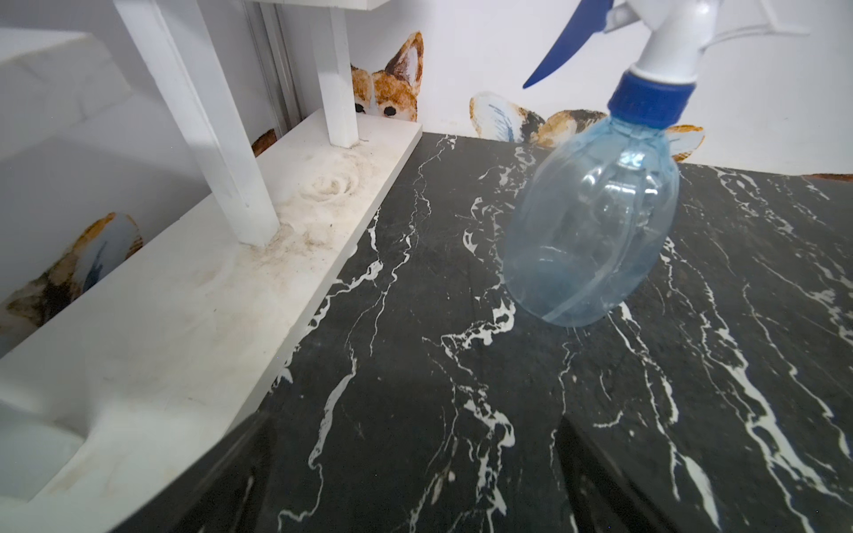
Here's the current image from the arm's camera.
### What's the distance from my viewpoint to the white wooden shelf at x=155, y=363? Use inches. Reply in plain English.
The z-distance from the camera to the white wooden shelf at x=155, y=363 is 6.8 in.

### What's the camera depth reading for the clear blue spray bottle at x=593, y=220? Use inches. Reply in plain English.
The depth of the clear blue spray bottle at x=593, y=220 is 6.0 in.

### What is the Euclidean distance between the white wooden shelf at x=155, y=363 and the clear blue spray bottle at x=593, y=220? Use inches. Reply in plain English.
Measured point to point, the white wooden shelf at x=155, y=363 and the clear blue spray bottle at x=593, y=220 are 10.0 in apart.

